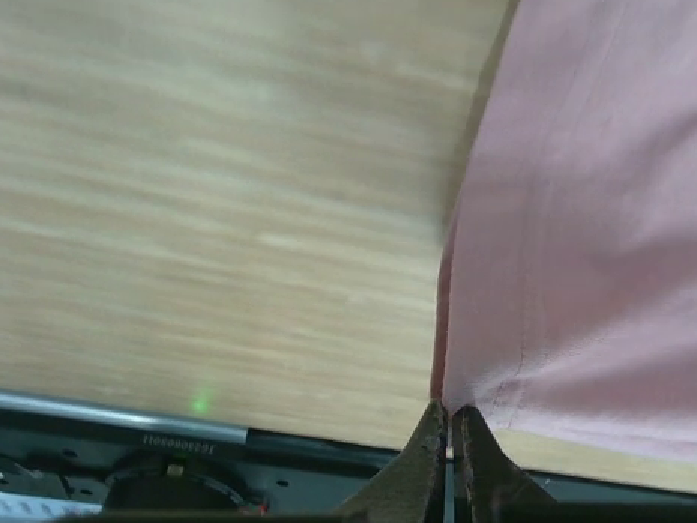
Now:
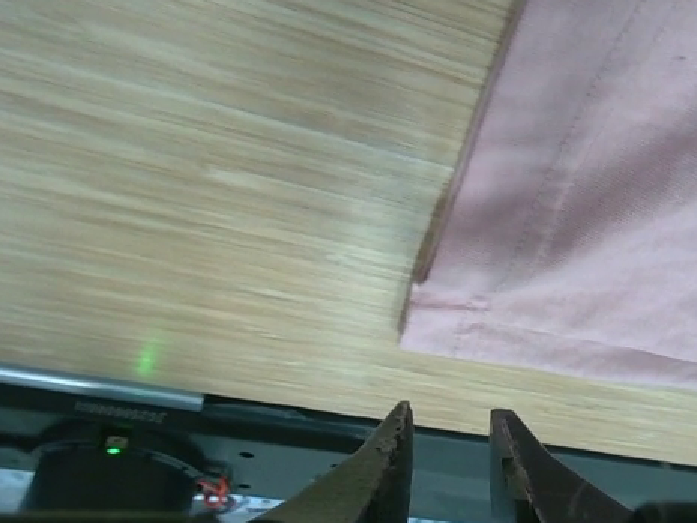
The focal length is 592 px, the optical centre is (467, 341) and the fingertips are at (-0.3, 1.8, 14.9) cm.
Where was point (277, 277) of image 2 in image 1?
[313, 319]
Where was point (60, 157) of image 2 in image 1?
[151, 230]
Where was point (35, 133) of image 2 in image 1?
[134, 213]
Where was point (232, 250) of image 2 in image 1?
[278, 298]
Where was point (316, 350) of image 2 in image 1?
[343, 383]
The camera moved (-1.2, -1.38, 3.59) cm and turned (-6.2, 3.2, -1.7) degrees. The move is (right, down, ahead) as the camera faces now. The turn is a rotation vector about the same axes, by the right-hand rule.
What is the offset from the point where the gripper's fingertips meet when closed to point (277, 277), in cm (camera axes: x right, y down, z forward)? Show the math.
Same point in image 1: (313, 319)
Lens distortion: small
With the camera's turn undone = (313, 319) rotated by (6.2, -3.2, 1.7) degrees = (277, 248)
Disparity in y = 248 − 277 = -29 px
Pixels from centre = 248 − 341 = -93 px
Depth = (focal length × move down − pixels from centre × move ahead) / disparity = (592 × (-1.38) − (-93) × 3.59) / (-29) = (-816.96 − (-333.87)) / (-29) = -483.09 / (-29) = 16.7 cm
Right of the camera = (x − centre x) × depth / focal length = (277 − 467) × 16.7 / 592 = -5.4 cm
Down from the camera = (y − centre y) × depth / focal length = (277 − 341) × 16.7 / 592 = -1.8 cm
From the fingertips = (right, down, depth) − fingertips = (-5.4, -1.8, 16.7) − (-0.3, 1.8, 14.9) = (-5.1, -3.6, 1.8) cm
If I closed now, would that point be between the fingertips? no
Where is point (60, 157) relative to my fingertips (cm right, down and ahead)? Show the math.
Same point in image 1: (151, 230)
Lens distortion: small
With the camera's turn undone = (151, 230) rotated by (6.2, -3.2, 1.7) degrees = (102, 147)
Disparity in x = 102 − 60 = 42 px
Pixels from centre = 102 − 467 = -365 px
Depth = (focal length × move right − pixels from centre × move ahead) / disparity = (592 × (-1.2) − (-365) × 3.59) / 42 = (-710.4 − (-1310.35)) / 42 = 599.95 / 42 = 14.3 cm
Right of the camera ≈ -10.0 cm
Down from the camera ≈ -4.5 cm
From the fingertips = (right, down, depth) − fingertips = (-10.0, -4.5, 14.3) − (-0.3, 1.8, 14.9) = (-9.7, -6.3, -0.6) cm
If I closed now, would that point be between the fingertips? no
